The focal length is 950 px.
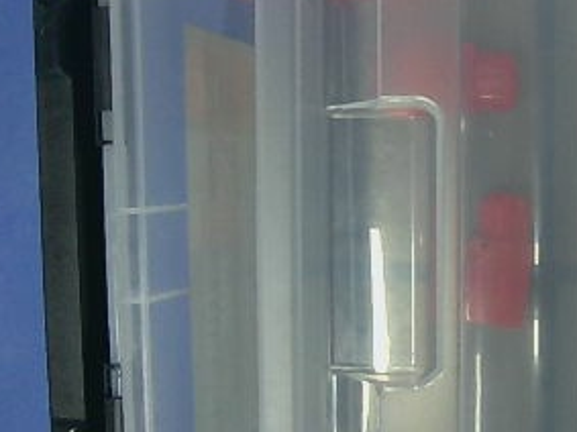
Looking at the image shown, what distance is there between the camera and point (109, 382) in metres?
0.319

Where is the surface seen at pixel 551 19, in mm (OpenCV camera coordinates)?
(120, -91, 423)

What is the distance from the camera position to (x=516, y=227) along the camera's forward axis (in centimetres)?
43.2

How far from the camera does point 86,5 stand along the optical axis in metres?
0.321

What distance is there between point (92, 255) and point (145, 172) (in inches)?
1.71

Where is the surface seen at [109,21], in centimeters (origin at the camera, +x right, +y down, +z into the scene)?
(-5.4, -6.0, 30.1)

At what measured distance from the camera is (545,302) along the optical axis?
432 millimetres

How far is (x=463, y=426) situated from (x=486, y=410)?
14 millimetres

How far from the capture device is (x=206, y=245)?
33.7 cm

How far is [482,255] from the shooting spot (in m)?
0.436

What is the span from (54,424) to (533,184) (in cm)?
23.0

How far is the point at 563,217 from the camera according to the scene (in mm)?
428

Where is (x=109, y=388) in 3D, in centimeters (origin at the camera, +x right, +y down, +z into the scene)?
(-5.7, 5.6, 31.9)

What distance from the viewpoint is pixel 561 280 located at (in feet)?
1.410

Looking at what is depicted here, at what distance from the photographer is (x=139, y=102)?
297mm

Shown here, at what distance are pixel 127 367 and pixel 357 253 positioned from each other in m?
0.171

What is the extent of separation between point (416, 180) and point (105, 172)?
0.180 m
